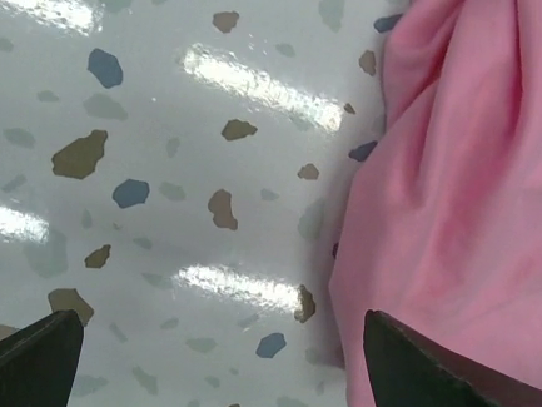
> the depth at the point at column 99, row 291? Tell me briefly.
Somewhere near 21.0 centimetres.
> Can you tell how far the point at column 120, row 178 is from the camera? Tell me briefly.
Approximately 20.5 centimetres.
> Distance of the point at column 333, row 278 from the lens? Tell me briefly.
Estimated at 22.3 centimetres.
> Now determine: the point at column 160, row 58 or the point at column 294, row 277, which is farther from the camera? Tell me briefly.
Farther: the point at column 294, row 277
